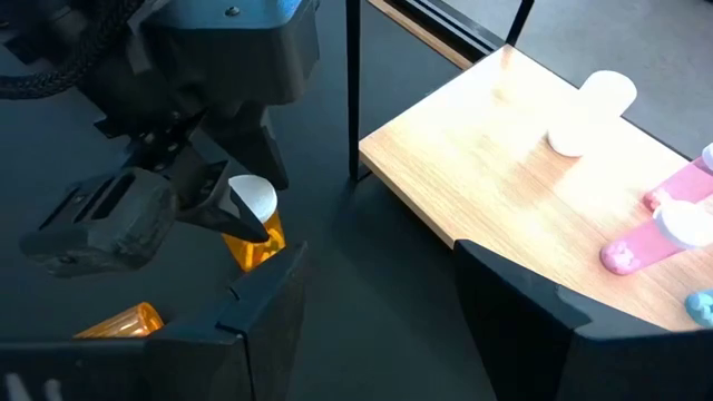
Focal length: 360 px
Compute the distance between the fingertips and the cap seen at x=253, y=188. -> 14.8 cm
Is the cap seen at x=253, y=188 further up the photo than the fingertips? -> yes
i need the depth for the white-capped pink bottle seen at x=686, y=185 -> 23.9 cm
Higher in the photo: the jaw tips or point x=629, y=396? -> the jaw tips
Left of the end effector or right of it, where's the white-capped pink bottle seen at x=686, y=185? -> right
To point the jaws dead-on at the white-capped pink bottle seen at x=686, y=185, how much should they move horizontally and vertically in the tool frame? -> right: 21.0 cm, then down: 2.0 cm
